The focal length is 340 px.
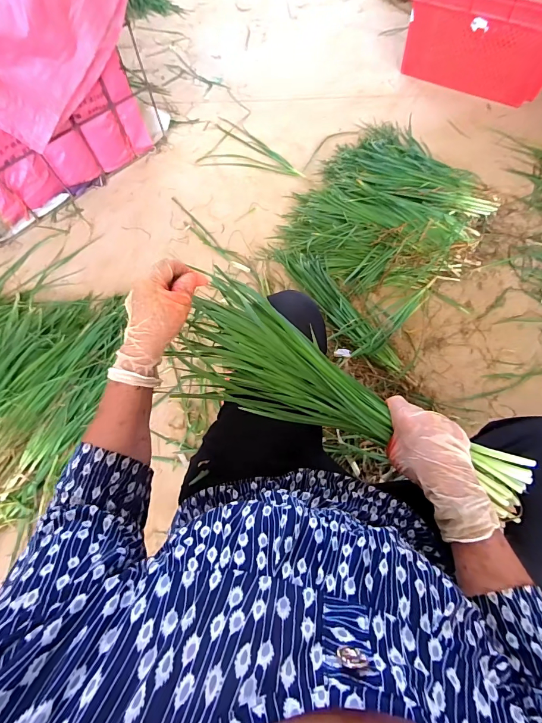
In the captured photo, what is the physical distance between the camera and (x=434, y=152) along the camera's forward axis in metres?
1.326

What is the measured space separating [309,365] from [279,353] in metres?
0.045

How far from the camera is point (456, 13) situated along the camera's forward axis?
124.9cm

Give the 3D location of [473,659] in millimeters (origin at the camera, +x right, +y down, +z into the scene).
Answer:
(132, 192, 224)

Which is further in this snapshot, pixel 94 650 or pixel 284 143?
pixel 284 143

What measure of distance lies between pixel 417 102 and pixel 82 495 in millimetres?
1814

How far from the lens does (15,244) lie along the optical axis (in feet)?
3.866

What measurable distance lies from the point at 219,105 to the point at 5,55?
842 mm

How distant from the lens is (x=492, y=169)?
1.236 metres

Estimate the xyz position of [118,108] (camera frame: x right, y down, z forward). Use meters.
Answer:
(-0.533, -0.887, 1.163)

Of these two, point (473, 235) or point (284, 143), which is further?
point (284, 143)

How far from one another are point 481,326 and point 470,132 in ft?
2.842

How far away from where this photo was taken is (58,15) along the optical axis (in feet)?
2.802

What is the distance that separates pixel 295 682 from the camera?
17.9cm

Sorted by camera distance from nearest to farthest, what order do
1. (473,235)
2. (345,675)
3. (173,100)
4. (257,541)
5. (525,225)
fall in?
(345,675) < (257,541) < (473,235) < (525,225) < (173,100)

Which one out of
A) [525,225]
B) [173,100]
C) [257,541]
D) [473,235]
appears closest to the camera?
[257,541]

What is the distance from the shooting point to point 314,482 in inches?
18.25

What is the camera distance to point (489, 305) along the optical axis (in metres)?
1.020

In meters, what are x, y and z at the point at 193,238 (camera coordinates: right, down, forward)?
(-0.269, -0.430, 1.167)

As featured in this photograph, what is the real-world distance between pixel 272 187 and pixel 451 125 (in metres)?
0.786

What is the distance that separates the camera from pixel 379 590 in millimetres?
246

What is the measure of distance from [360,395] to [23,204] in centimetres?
131.0

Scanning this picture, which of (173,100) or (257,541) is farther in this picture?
(173,100)
